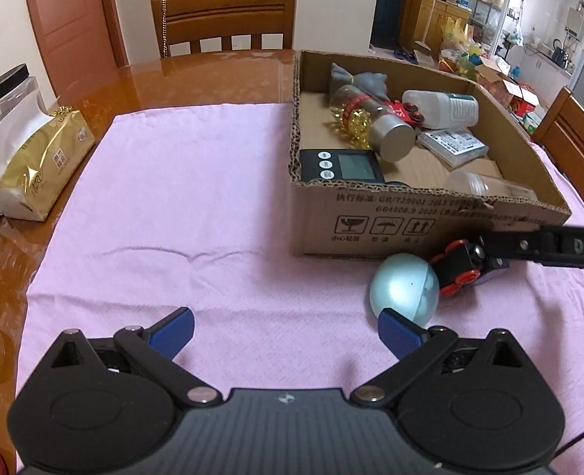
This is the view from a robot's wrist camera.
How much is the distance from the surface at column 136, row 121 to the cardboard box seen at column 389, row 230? ~33.7 cm
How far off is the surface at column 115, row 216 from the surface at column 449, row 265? Roughly 28.2 cm.
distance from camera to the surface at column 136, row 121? It's roughly 31.6 cm from the lens.
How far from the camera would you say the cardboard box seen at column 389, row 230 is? Around 18.3 cm.
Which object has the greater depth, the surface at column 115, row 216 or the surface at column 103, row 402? That would be the surface at column 115, row 216.
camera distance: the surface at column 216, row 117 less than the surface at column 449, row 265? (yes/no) no
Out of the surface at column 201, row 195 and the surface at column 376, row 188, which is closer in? The surface at column 376, row 188.
